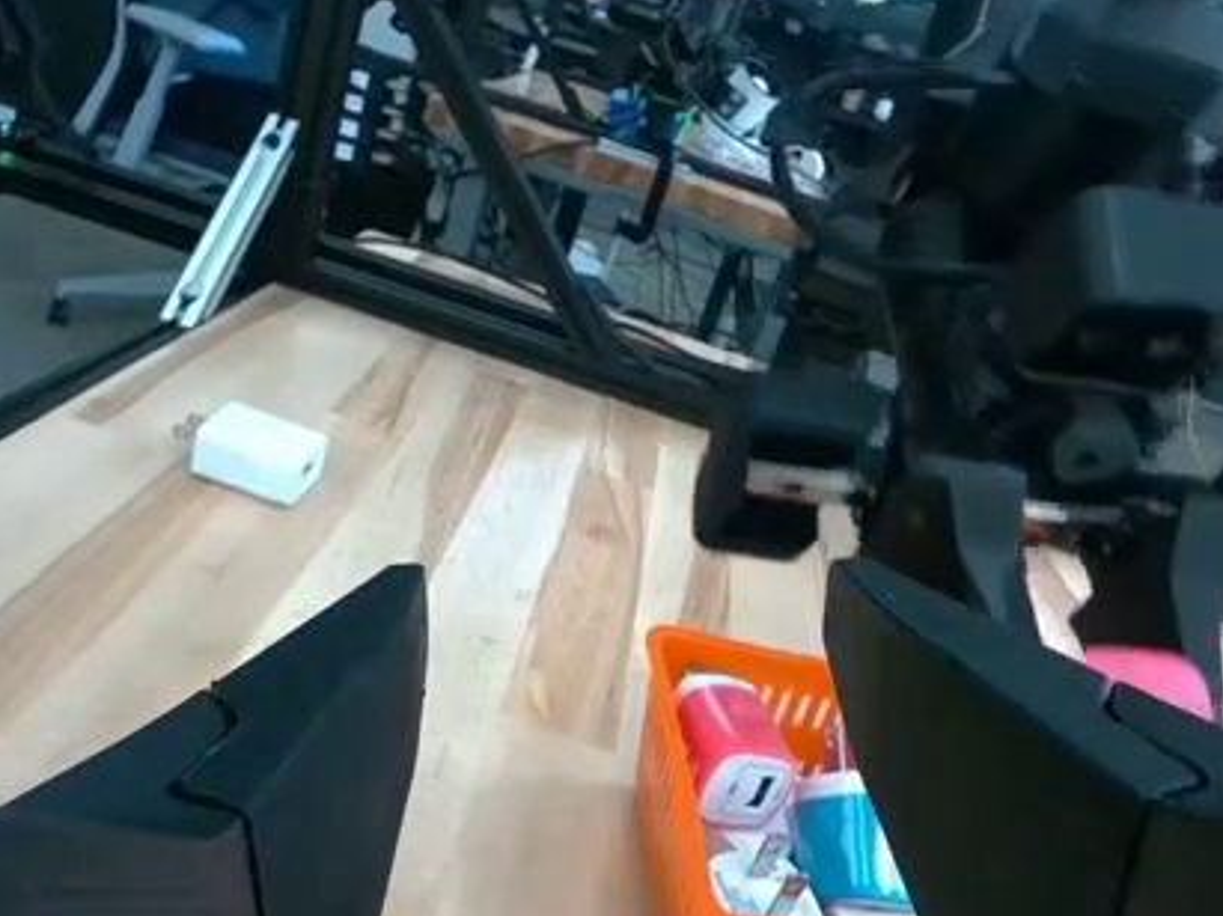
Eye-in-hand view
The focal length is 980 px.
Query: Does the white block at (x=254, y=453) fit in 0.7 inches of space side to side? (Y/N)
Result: N
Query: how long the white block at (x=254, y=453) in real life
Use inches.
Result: 2.1 inches
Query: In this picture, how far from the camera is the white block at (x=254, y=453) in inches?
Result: 16.2 inches
